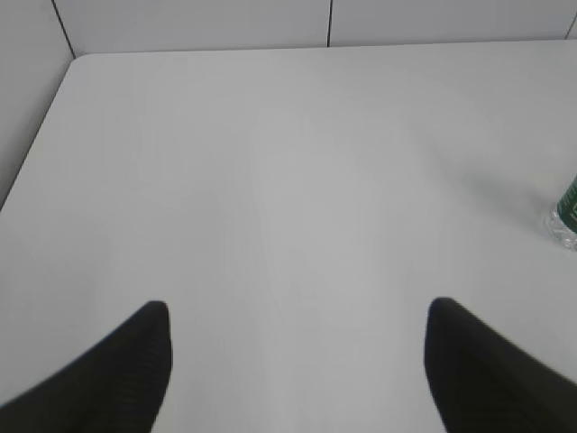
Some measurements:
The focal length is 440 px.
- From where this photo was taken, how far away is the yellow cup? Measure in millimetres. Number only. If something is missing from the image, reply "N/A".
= N/A
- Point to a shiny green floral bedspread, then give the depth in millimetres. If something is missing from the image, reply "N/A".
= N/A
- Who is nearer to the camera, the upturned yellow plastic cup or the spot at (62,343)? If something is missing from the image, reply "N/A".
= N/A
- Give a pixel on a bottle, and its distance along the optical axis in millimetres. If something is missing from the image, reply "N/A".
= (568,212), 460mm
